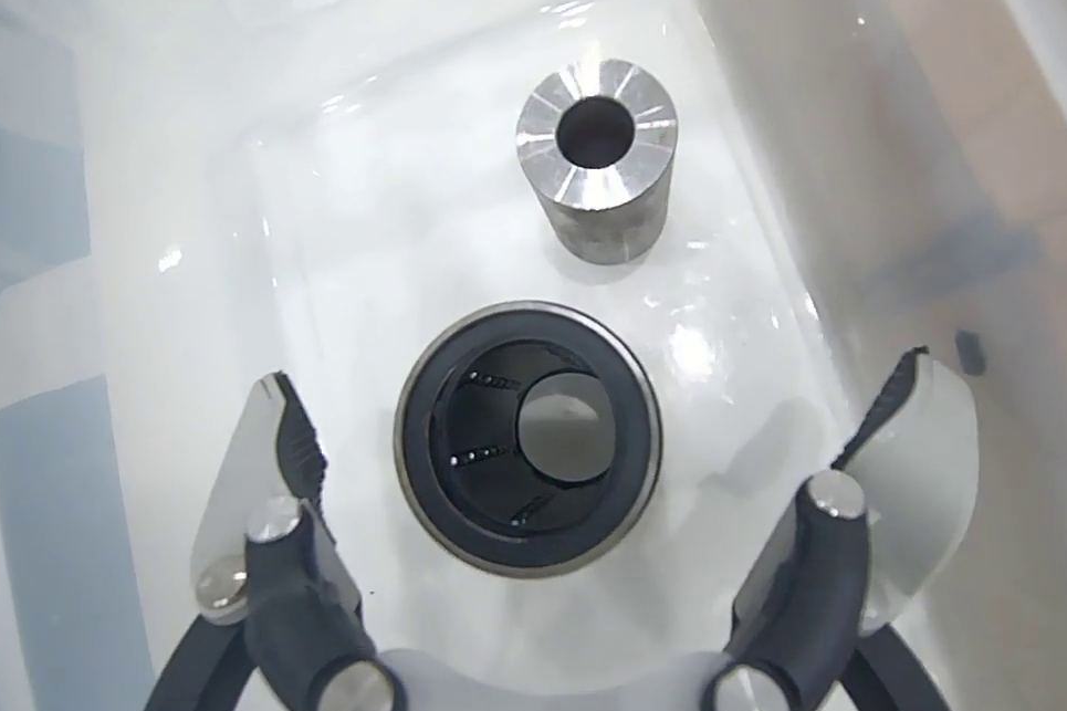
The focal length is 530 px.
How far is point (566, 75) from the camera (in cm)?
12.4
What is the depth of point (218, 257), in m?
0.19
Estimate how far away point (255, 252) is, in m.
0.19
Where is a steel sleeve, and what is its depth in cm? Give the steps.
Pixel: (600, 163)
Edge pixels: (516, 149), (672, 170)
Span in pixels = sqrt((672 - 516)^2 + (170 - 149)^2) = 157 px
Real span: about 3.7 cm
Distance from the camera = focal length * real span / span in pixels = 530 * 3.7 / 157 = 12.5 cm
